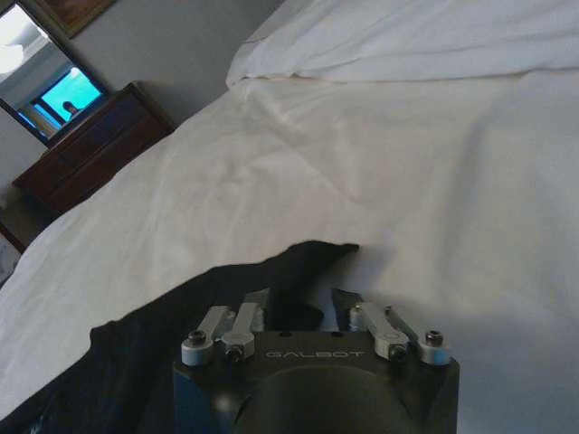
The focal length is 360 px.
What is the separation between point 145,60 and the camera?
2.96 m

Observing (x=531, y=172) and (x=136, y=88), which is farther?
(x=136, y=88)

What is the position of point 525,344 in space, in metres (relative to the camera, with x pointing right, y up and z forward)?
(0.110, -0.057, 0.162)

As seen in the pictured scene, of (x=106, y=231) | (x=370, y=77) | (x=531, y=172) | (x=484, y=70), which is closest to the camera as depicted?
(x=531, y=172)

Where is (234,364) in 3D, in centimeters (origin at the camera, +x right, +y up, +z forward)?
(-1.7, -4.9, 11.9)

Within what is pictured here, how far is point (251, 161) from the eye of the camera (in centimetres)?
54.2

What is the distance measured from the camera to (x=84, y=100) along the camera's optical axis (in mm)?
2922

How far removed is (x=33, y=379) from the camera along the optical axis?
1.478 ft

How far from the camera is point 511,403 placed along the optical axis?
15.2cm

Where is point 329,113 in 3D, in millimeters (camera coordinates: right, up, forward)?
(62, 151, 500)

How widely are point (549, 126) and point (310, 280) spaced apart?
7.67 inches

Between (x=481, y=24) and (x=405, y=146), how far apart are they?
12.0cm

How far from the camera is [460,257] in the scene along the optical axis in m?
0.21

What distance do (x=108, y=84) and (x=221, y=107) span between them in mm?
2361

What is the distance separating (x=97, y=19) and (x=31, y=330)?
9.818 ft

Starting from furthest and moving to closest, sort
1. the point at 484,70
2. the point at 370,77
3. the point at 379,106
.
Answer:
the point at 370,77 > the point at 379,106 > the point at 484,70

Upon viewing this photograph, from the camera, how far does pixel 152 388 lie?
294 mm

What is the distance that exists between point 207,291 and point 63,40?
10.702ft

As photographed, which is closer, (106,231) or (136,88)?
(106,231)

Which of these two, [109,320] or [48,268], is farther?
[48,268]

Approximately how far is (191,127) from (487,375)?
1.15m

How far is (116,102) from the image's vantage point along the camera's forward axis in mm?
2579

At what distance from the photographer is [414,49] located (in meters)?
0.39
